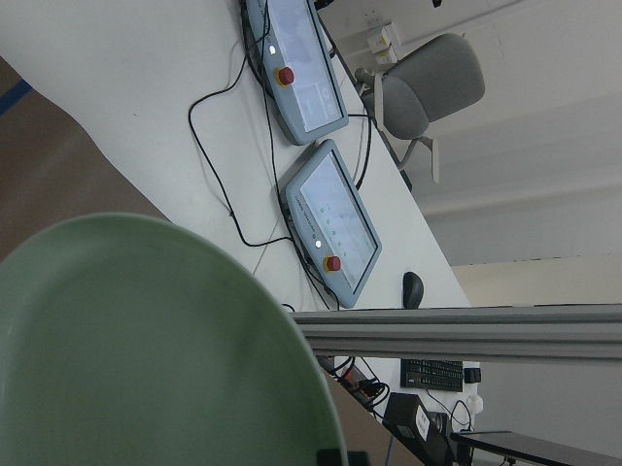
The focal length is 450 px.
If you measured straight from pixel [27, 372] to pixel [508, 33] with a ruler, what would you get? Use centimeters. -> 240.8
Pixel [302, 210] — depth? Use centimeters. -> 82.3
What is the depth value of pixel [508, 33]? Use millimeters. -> 2116
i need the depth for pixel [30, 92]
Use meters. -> 0.384
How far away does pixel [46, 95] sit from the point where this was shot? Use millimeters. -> 501
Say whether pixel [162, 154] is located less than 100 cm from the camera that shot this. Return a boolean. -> True
